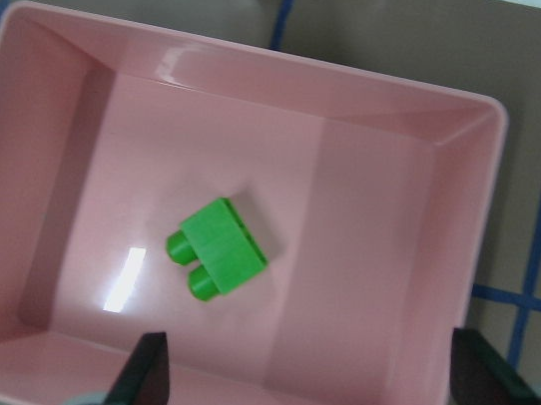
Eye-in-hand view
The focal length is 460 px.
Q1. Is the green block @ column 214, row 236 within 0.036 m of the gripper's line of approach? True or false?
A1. false

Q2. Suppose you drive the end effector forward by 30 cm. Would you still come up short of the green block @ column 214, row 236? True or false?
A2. false

